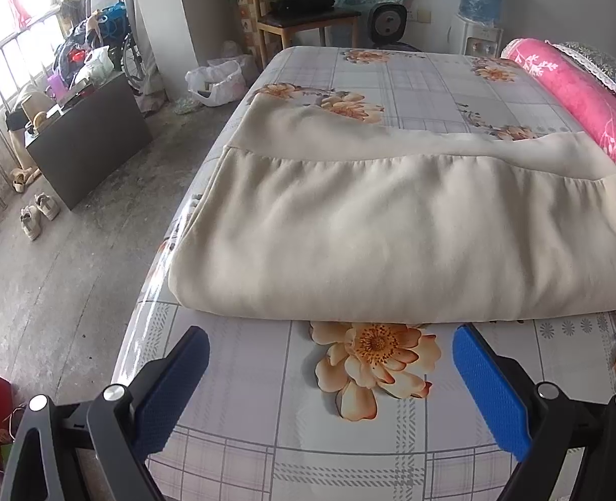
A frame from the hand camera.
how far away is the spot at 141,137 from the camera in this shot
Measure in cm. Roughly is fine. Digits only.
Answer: 128
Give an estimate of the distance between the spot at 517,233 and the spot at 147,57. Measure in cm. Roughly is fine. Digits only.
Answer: 200
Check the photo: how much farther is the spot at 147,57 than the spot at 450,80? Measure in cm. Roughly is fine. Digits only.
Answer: 94
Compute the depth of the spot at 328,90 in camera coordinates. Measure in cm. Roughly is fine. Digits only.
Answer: 45
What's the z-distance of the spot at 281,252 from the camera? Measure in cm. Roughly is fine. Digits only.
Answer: 23
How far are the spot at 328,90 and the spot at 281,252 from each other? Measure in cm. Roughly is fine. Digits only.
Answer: 34
